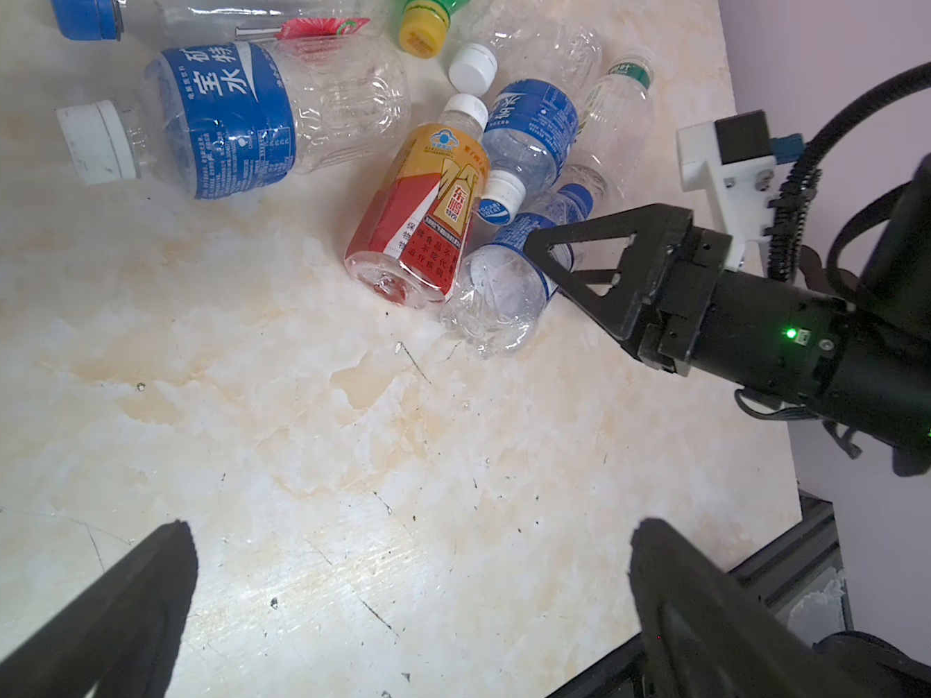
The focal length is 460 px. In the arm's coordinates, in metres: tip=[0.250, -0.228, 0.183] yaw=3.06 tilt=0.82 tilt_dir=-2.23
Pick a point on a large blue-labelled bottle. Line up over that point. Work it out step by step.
Large blue-labelled bottle: pixel (233, 120)
Going straight down, the gripper lands at: (235, 452)
Offset right in the picture ≈ -0.022 m
Offset up in the picture ≈ 0.137 m
Picture right, in the arm's axes = (cos(yaw), sin(yaw)) = (cos(3.06), sin(3.06)) = (-0.997, 0.082)
Picture up, in the arm's axes = (-sin(yaw), cos(yaw)) = (-0.082, -0.997)
Move = offset right × picture right + offset up × picture up = -0.022 × (-0.997, 0.082) + 0.137 × (-0.082, -0.997) = (0.011, -0.138) m
Target = tip + move = (0.250, -0.228) + (0.011, -0.138) = (0.261, -0.366) m
Distance to move = √(0.011² + (-0.138)²) = 0.138 m
Lined up before moving (within 0.02 m)? 0.138 ≥ 0.02, so no
